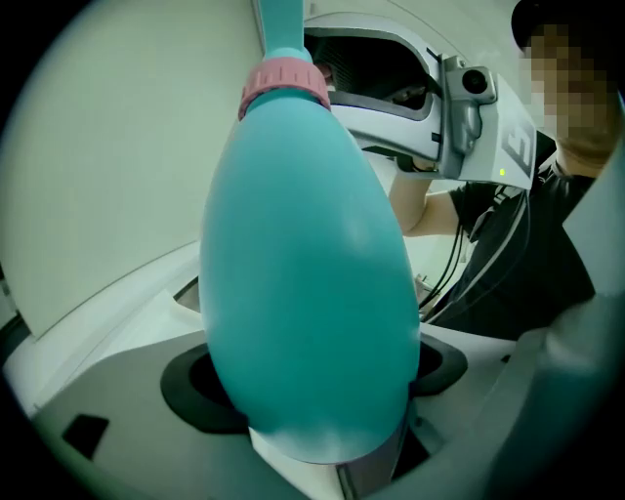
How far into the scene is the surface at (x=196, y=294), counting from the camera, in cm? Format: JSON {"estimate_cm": 122.5}
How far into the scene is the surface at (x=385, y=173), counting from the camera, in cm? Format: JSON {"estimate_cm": 249.3}
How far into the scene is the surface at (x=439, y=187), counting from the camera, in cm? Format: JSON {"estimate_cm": 251.0}
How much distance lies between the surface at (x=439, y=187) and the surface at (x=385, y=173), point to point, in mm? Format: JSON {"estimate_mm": 1363}
